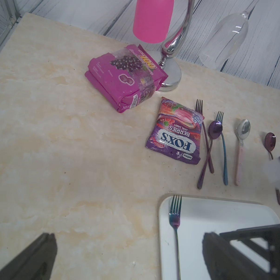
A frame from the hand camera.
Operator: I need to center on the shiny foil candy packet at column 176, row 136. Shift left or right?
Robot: right
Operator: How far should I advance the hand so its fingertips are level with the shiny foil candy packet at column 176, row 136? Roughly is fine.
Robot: 27 centimetres
